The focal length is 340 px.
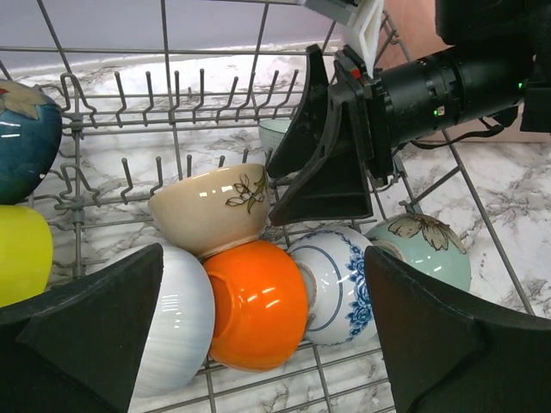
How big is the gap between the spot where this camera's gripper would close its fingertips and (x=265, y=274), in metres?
0.13

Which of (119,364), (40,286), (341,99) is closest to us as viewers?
(119,364)

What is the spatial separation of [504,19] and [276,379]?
1.175 feet

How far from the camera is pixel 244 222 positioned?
29.1cm

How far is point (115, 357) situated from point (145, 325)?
2.3 cm

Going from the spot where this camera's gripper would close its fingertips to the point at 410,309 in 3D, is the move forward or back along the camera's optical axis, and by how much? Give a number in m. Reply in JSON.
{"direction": "back", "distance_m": 0.051}

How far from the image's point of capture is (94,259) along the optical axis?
0.37m

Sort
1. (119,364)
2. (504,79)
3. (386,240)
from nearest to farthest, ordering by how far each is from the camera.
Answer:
1. (119,364)
2. (504,79)
3. (386,240)

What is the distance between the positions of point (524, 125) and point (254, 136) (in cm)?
33.6

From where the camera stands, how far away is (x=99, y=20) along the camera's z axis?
1.451 ft

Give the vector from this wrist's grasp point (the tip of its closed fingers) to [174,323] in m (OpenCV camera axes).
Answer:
(-0.065, 0.059, 0.083)

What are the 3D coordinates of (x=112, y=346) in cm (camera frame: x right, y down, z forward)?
(-5.2, 4.2, 10.4)

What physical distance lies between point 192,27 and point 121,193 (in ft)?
0.92

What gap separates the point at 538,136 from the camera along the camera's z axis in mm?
599

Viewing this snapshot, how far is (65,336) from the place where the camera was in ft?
0.27

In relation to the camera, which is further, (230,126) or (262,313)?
(230,126)

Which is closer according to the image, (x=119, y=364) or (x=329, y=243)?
(x=119, y=364)

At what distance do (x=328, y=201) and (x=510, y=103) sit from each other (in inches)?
5.75

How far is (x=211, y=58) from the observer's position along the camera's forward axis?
538 mm

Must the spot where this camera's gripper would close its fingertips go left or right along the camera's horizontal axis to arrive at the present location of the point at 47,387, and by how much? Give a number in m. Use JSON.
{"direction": "left", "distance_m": 0.046}

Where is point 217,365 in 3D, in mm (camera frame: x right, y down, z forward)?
(-62, 157, 342)

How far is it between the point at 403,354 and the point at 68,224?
15.38 inches

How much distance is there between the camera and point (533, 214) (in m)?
0.54

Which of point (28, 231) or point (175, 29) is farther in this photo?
point (175, 29)

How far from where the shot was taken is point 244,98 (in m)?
0.52

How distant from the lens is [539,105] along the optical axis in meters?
0.21

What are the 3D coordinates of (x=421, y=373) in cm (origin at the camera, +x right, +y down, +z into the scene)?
(3.9, 4.4, 9.1)
